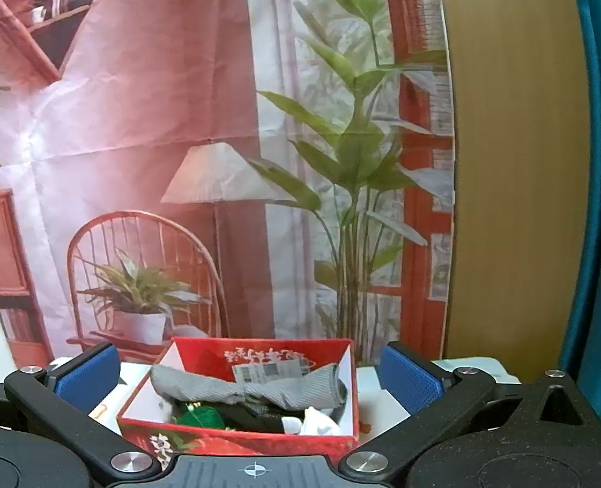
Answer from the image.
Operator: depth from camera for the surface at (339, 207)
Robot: 806 millimeters
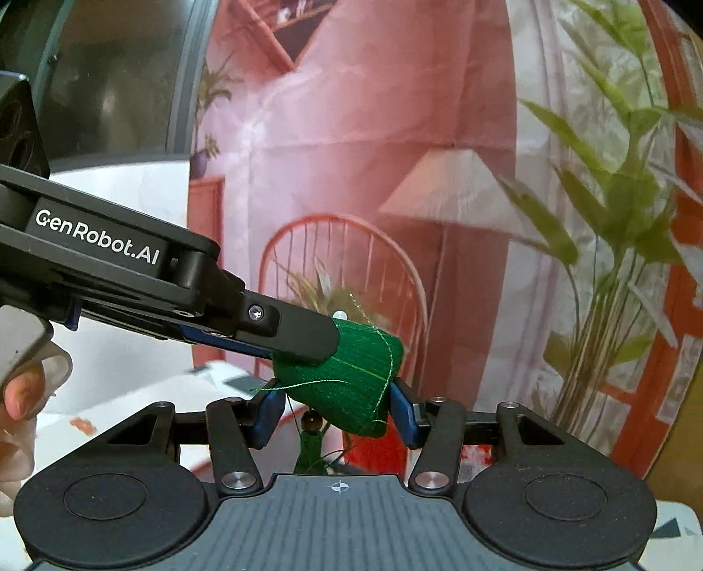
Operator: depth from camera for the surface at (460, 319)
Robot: 513 millimeters
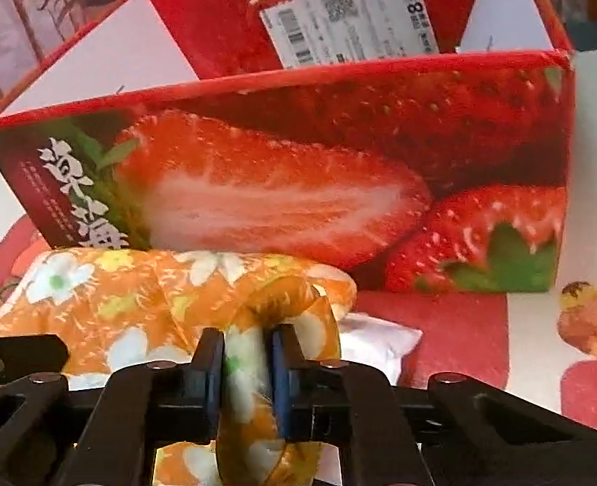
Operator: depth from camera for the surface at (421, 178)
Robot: 214 millimeters
